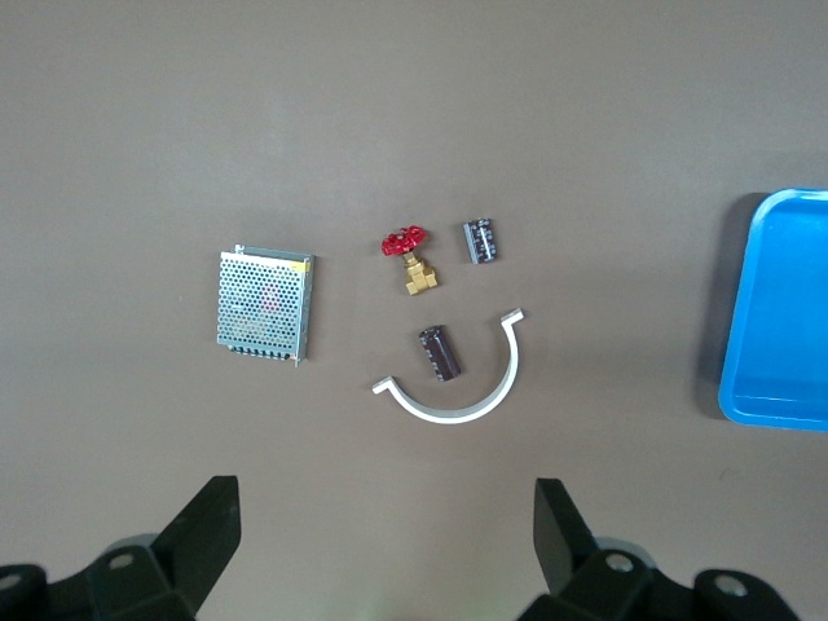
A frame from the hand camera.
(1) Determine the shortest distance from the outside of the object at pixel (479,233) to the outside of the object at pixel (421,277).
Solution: ~42 mm
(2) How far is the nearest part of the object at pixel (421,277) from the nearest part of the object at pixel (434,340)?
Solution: ~44 mm
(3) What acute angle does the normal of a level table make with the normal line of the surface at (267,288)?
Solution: ~2 deg
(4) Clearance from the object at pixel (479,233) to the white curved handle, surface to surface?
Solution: ~72 mm
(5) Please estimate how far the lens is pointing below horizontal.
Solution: ~79 deg
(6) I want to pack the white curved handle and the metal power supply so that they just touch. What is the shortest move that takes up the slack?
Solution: ~90 mm
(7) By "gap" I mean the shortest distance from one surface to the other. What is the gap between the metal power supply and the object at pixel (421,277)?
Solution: ~79 mm
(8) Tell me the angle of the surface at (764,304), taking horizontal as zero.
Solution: ~0 deg
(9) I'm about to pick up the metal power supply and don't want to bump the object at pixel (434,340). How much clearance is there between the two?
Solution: ~132 mm
